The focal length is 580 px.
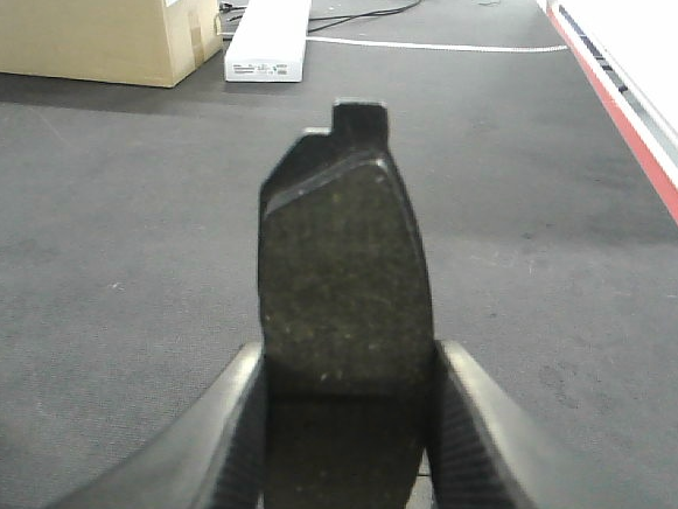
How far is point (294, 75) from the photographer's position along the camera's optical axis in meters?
1.06

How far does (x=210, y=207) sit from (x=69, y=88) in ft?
1.67

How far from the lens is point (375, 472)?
0.450ft

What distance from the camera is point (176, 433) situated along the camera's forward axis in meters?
0.08

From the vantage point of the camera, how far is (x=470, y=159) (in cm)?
82.3

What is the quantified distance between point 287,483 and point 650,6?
43.27 inches

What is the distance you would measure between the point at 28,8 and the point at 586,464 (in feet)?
3.81

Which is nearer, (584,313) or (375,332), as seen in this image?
(375,332)

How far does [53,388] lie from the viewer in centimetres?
48.4

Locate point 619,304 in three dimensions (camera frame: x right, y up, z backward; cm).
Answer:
(27.6, -4.9, -56.9)

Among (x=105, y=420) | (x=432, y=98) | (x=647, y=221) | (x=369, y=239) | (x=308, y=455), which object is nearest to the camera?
(x=369, y=239)

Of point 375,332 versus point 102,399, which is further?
point 102,399

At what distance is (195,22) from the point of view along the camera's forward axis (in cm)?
107.7

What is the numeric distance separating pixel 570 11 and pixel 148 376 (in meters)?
1.39

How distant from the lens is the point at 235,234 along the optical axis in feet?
2.18

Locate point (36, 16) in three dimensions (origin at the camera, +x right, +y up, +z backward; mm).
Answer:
(-515, 406, -995)

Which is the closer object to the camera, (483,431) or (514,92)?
(483,431)

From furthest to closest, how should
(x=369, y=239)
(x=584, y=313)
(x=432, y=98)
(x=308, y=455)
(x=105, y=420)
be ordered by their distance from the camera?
1. (x=432, y=98)
2. (x=584, y=313)
3. (x=105, y=420)
4. (x=308, y=455)
5. (x=369, y=239)

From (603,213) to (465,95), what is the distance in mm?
410

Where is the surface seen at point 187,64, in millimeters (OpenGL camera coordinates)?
(-279, 350, -1067)

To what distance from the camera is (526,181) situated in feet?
2.53

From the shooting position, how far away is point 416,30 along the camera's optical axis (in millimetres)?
1360

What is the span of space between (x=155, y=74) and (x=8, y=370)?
66.9cm
